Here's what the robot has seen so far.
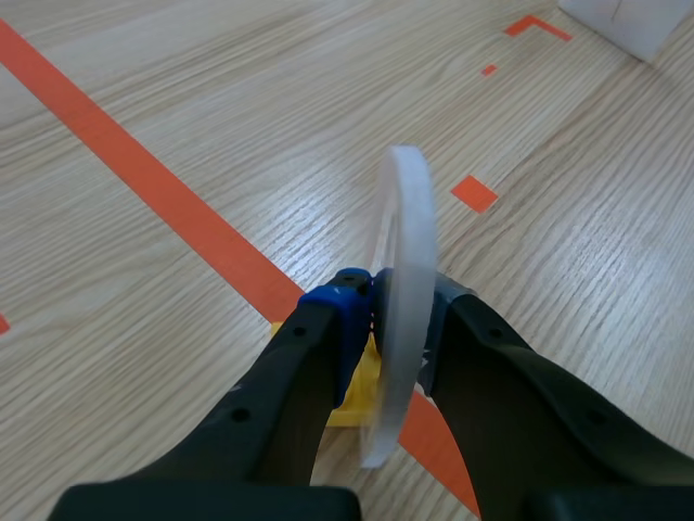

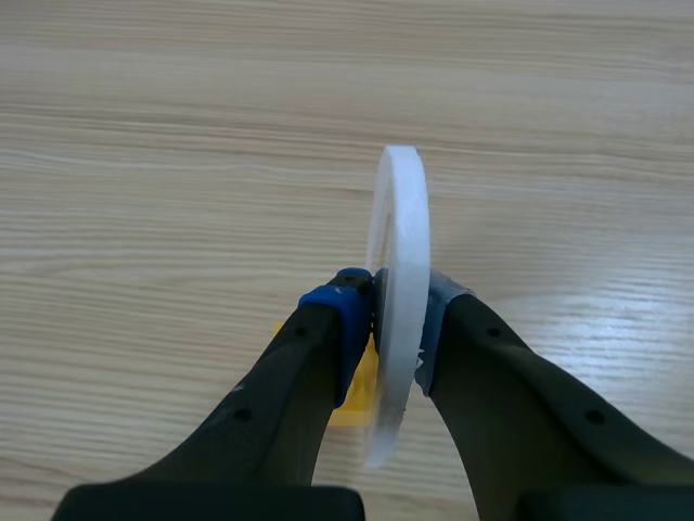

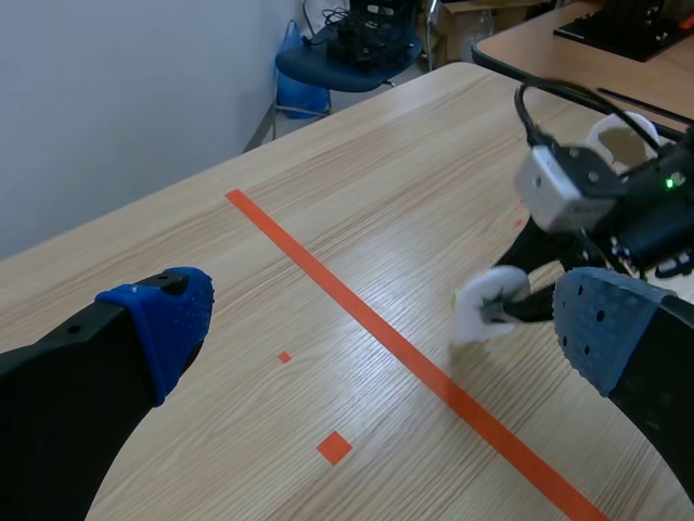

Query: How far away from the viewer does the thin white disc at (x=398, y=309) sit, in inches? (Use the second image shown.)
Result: 4.2 inches
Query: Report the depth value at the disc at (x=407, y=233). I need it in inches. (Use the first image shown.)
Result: 4.2 inches
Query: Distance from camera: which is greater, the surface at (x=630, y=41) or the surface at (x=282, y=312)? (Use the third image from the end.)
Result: The surface at (x=630, y=41)
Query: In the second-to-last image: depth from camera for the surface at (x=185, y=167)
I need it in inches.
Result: 9.1 inches
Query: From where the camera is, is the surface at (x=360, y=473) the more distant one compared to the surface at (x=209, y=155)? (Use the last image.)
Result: No
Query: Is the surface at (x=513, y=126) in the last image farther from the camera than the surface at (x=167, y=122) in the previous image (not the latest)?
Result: Yes
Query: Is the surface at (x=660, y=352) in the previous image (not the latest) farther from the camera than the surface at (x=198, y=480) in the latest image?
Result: No
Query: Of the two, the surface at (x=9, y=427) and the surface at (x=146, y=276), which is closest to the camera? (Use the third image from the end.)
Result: The surface at (x=9, y=427)
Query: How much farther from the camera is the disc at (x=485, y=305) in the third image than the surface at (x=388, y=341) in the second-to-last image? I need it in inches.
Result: 8.0 inches
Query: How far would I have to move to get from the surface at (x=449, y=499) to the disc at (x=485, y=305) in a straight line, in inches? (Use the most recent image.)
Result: 5.6 inches
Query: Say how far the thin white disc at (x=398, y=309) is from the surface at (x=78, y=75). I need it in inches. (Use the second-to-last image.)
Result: 10.9 inches
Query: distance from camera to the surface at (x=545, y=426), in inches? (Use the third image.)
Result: 13.2 inches
